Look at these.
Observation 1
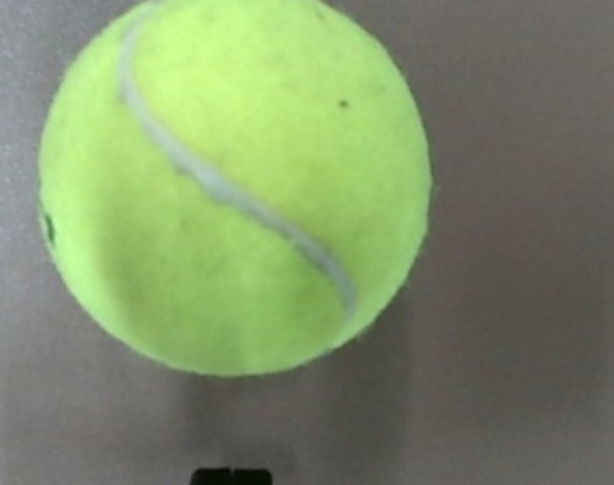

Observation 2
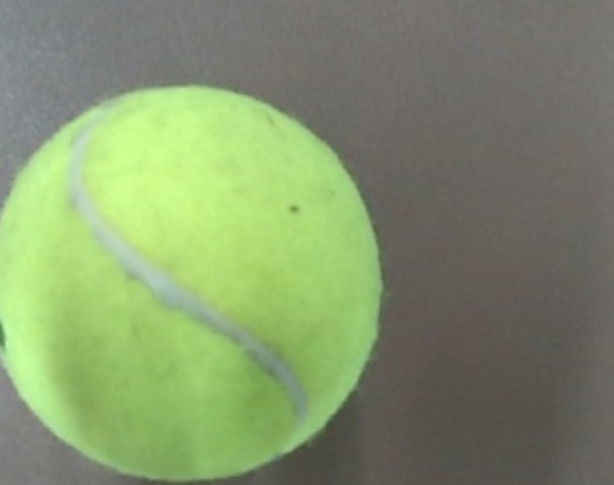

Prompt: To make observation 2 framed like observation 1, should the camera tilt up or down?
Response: down

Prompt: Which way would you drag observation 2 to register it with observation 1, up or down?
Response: up

